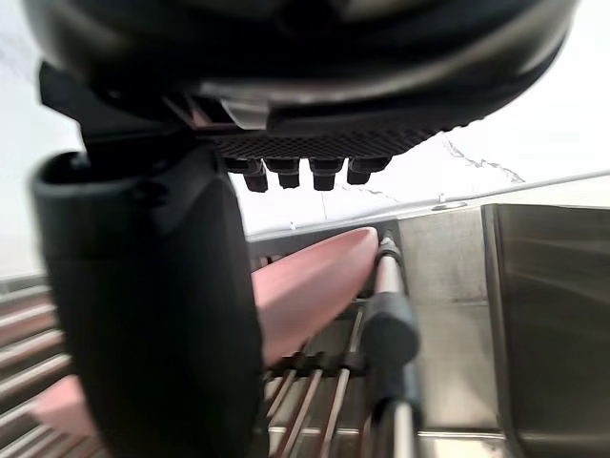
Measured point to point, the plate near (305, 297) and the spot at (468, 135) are 35.0 centimetres apart.
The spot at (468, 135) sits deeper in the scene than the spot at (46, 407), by 26.1 centimetres.
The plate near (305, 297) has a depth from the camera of 10.1 centimetres.
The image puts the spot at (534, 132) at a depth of 33.3 centimetres.
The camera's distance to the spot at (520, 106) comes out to 33.3 centimetres.
